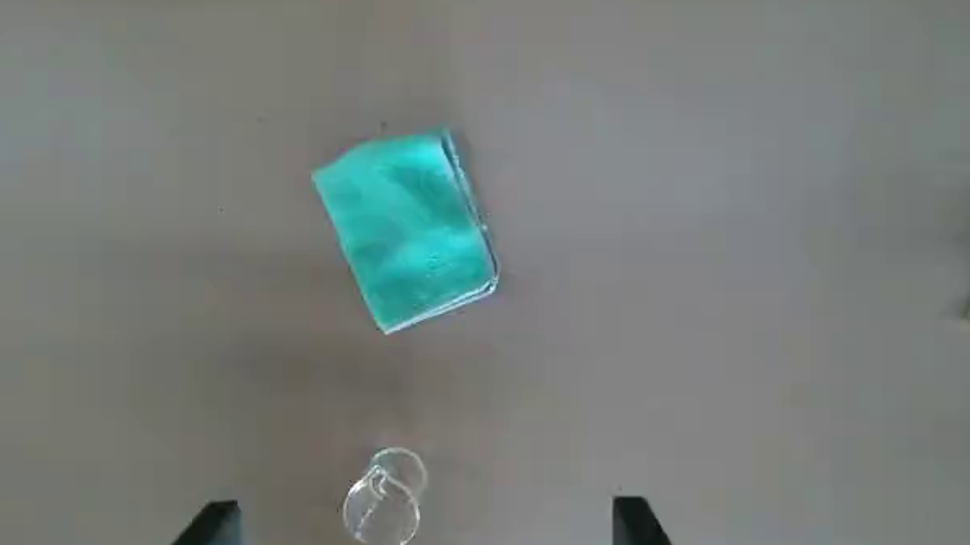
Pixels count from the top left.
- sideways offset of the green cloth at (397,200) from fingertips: Left by 5 cm.
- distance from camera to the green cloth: 51 cm.
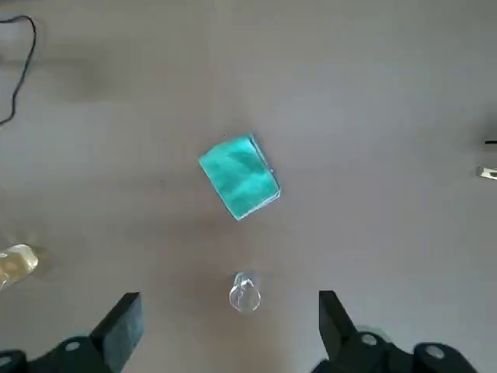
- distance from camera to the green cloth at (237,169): 59 cm.
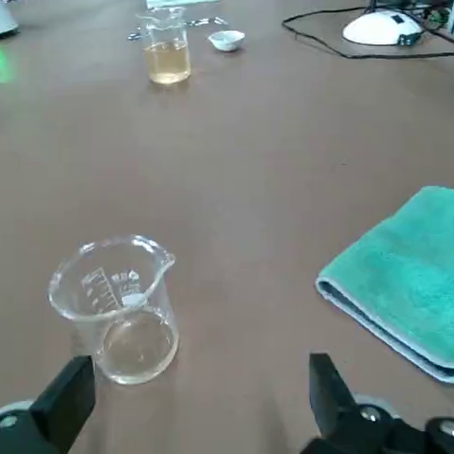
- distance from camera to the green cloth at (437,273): 25 cm.
